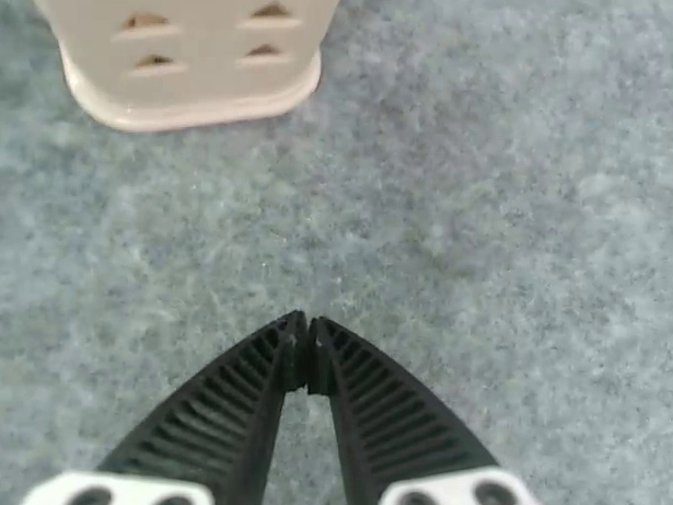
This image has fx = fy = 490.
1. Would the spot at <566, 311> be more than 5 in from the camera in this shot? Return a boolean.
True
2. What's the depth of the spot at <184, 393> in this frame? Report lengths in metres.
Estimated at 0.10 m.
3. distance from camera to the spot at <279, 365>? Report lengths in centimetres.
Roughly 11 cm.
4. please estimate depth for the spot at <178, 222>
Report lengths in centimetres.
Roughly 14 cm from the viewpoint.
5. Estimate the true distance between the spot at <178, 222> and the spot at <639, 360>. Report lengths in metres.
Somewhere around 0.16 m.
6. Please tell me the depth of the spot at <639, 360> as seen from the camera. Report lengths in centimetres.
Roughly 17 cm.
